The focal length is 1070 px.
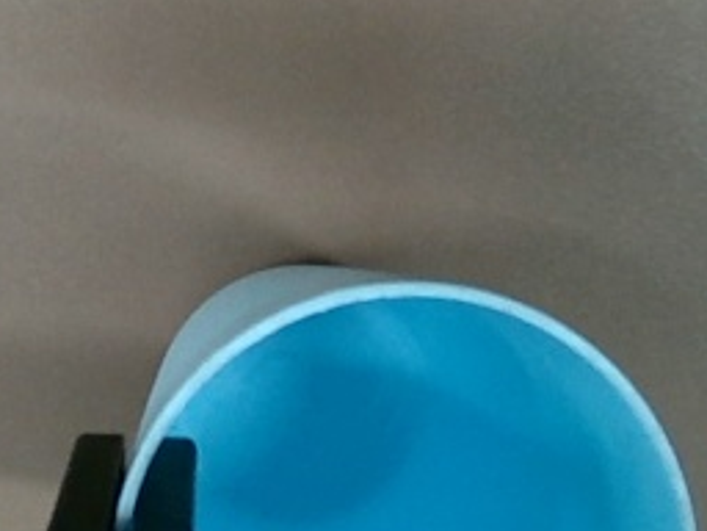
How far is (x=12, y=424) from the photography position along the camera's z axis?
219 millimetres

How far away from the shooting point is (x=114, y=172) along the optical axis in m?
0.21

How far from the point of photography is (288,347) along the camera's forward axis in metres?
0.22

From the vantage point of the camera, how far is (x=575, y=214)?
0.729ft

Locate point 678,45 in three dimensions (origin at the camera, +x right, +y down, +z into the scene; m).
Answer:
(0.063, -0.043, 0.216)

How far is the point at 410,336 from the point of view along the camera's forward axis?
214 mm

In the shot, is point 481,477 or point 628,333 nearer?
point 481,477

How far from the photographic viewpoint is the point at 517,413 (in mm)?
193

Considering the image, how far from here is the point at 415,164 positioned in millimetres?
215

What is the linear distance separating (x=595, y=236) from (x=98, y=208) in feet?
0.33

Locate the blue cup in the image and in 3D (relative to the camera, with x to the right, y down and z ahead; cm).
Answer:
(454, 488), at (1.7, 4.0, 20.4)

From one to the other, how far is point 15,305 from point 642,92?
13.2cm

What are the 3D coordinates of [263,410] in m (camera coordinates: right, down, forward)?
(-0.018, 0.028, 0.216)

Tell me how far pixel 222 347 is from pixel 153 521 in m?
0.03

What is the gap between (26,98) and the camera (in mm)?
201

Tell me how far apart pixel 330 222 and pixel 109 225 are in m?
0.04
